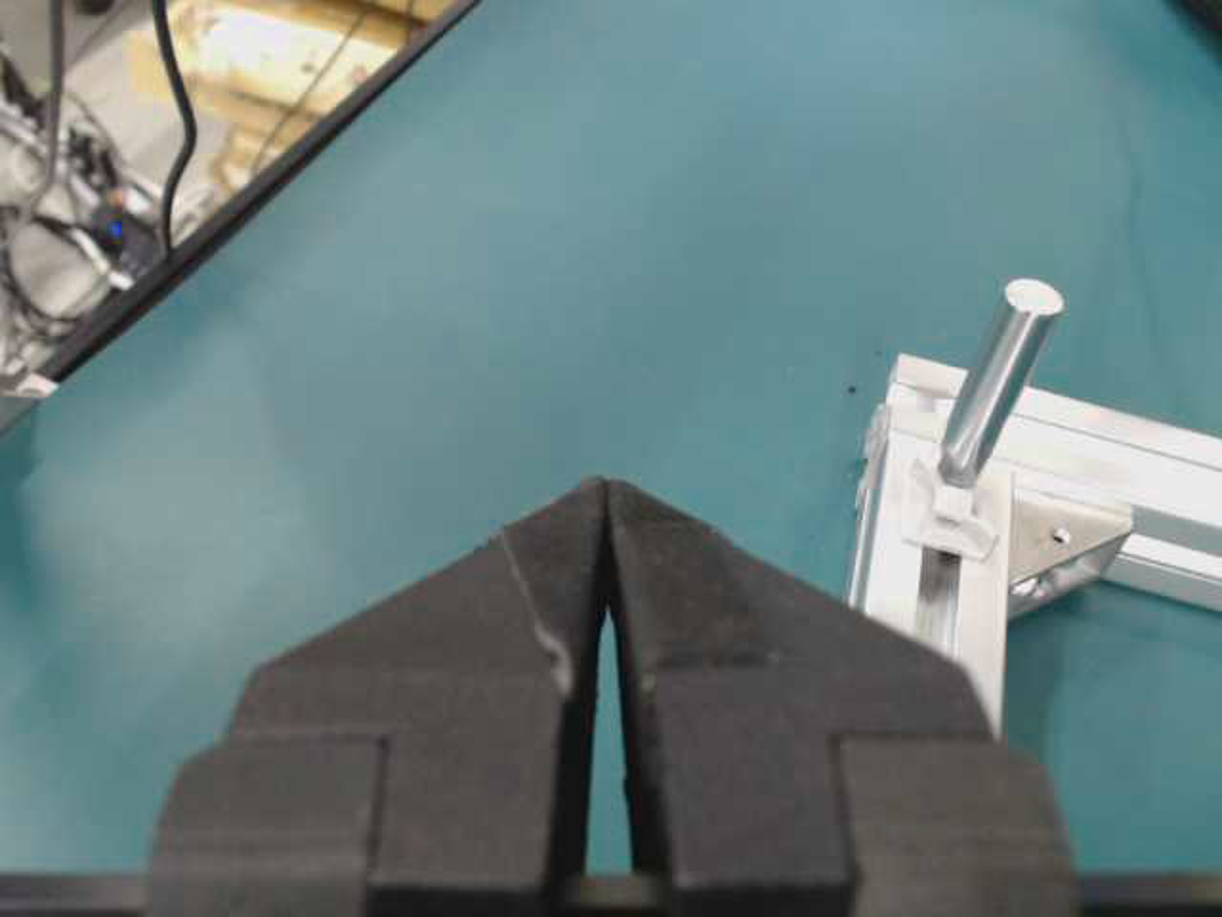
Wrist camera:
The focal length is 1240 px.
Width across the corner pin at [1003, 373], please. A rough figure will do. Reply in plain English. The physical width of the corner pin at [1003, 373] comes out to 1 cm.
